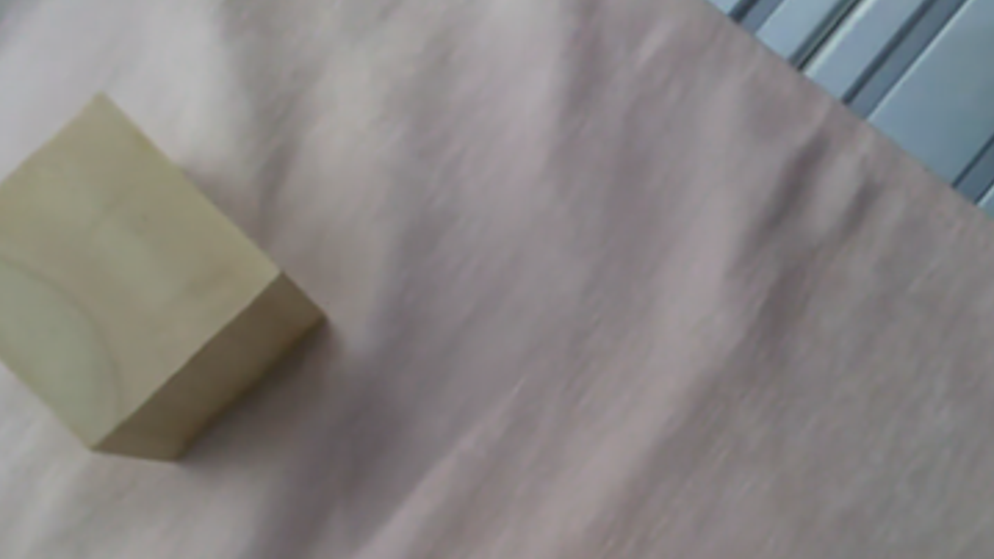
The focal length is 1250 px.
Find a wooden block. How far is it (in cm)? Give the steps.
Position in the image: (117, 291)
Endpoints: (6, 180), (229, 403)
Span in pixels = √((229 - 6)² + (403 - 180)²) = 315 px
Physical span ≈ 7.5 cm
Depth = focal length · physical span / span in pixels = 1250 · 7.5 / 315 = 29.8 cm
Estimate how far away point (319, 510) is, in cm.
34.5
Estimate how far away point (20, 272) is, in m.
0.285
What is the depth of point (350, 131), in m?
0.351
